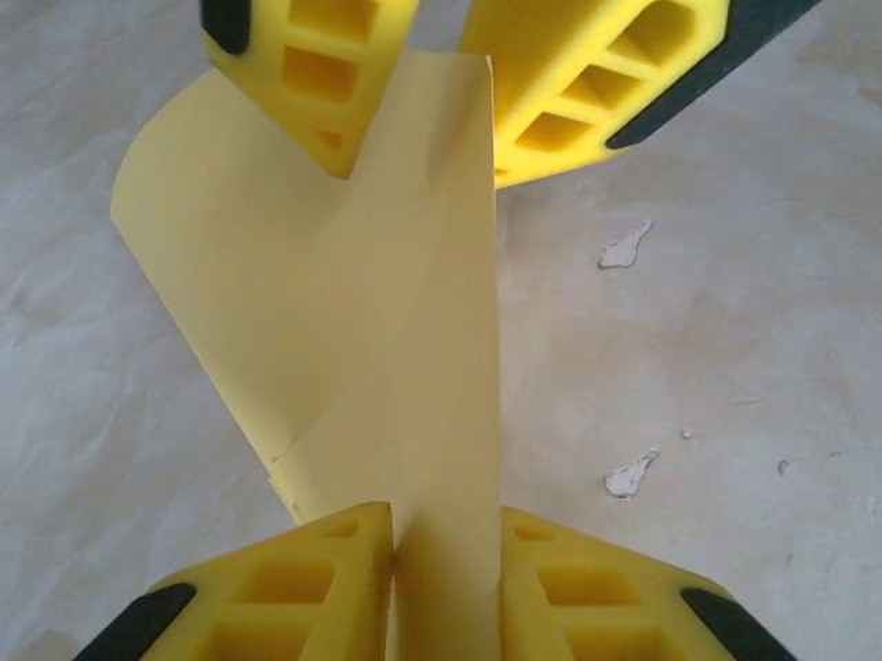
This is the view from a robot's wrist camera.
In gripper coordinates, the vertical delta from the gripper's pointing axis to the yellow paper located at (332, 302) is 0.9 in up.
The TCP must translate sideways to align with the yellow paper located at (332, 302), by 1.0 in to the left.
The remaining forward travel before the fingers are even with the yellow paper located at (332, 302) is 2.0 in.
